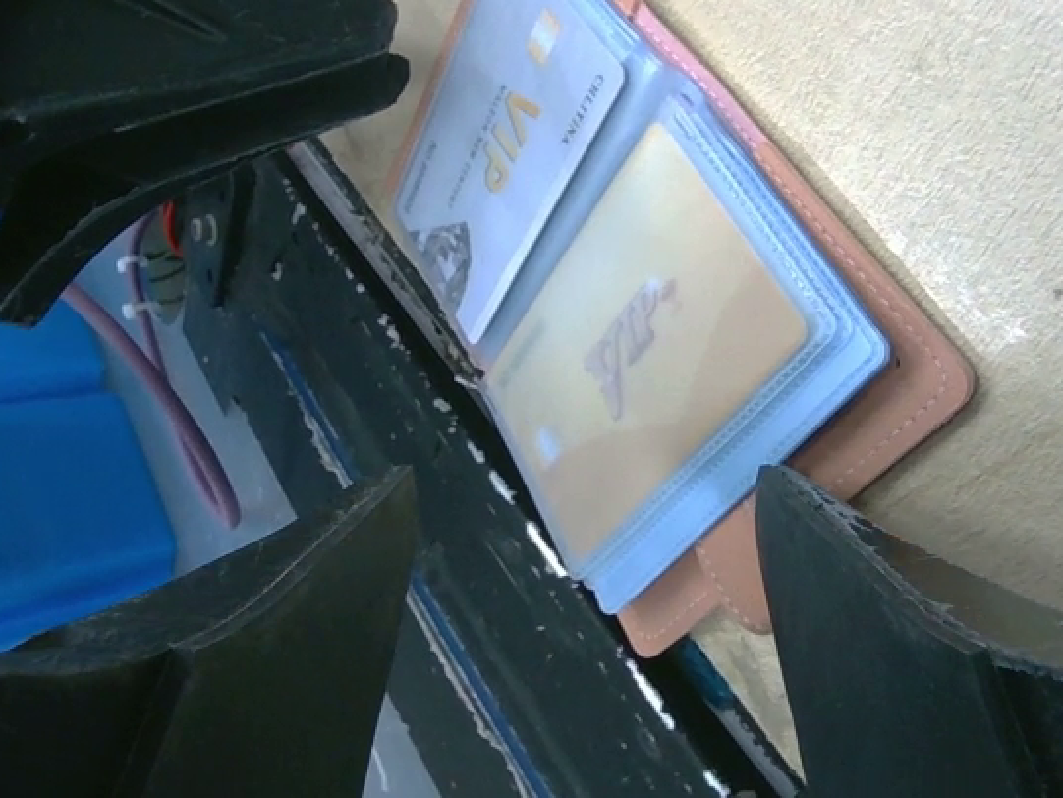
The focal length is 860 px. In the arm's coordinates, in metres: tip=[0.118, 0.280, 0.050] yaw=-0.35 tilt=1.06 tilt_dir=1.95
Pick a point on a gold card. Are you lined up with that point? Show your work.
Gold card: pixel (659, 331)
Spot straight below the gripper: (694, 465)
Error right in the picture ≈ -0.011 m
Error up in the picture ≈ 0.026 m
Picture right, in the arm's axes = (cos(yaw), sin(yaw)) = (cos(-0.35), sin(-0.35)) = (0.939, -0.343)
Picture up, in the arm's axes = (-sin(yaw), cos(yaw)) = (0.343, 0.939)
Move = error right × picture right + error up × picture up = -0.011 × (0.939, -0.343) + 0.026 × (0.343, 0.939) = (-0.001, 0.028) m
Goal = tip + move = (0.118, 0.280) + (-0.001, 0.028) = (0.117, 0.308) m
Distance to move = √((-0.001)² + 0.028²) = 0.028 m
Lined up (within 0.02 m)? 0.028 ≥ 0.02, so no
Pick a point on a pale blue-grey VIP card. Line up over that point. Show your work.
Pale blue-grey VIP card: pixel (531, 75)
Spot straight below the gripper: (694, 465)
Error right in the picture ≈ -0.049 m
Error up in the picture ≈ 0.081 m
Picture right, in the arm's axes = (cos(yaw), sin(yaw)) = (cos(-0.35), sin(-0.35)) = (0.939, -0.343)
Picture up, in the arm's axes = (-sin(yaw), cos(yaw)) = (0.343, 0.939)
Move = error right × picture right + error up × picture up = -0.049 × (0.939, -0.343) + 0.081 × (0.343, 0.939) = (-0.018, 0.093) m
Goal = tip + move = (0.118, 0.280) + (-0.018, 0.093) = (0.100, 0.373) m
Distance to move = √((-0.018)² + 0.093²) = 0.095 m
Lined up before moving (within 0.02 m)? 0.095 ≥ 0.02, so no
